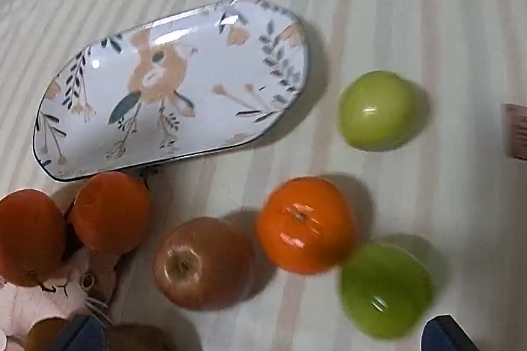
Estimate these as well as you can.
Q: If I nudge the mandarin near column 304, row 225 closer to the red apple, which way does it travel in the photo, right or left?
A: left
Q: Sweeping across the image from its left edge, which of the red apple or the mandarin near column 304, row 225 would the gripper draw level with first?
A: the red apple
